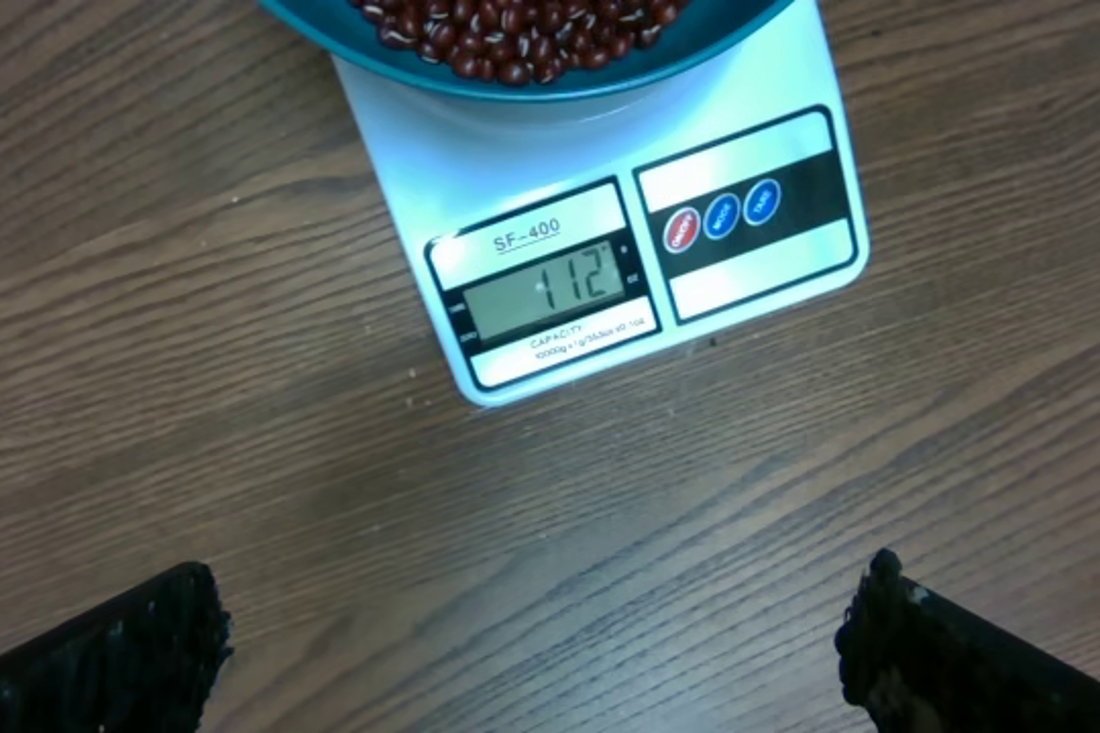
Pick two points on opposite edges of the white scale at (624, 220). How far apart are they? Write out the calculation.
Actual size ≈ 15.3 cm
Opposite edges: (400, 237), (845, 118)
Size in pixels = sqrt((845 - 400)^2 + (237 - 118)^2) = 461 px
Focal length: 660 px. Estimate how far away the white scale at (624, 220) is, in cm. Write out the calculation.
Distance = focal length * actual size / size in pixels = 660 * 15.3 / 461 = 21.9 cm
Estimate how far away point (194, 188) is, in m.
0.234
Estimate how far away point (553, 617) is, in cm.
26.5
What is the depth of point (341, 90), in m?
0.231
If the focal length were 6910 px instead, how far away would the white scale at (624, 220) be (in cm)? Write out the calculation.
Distance = focal length * actual size / size in pixels = 6910 * 15.3 / 461 = 229.3 cm
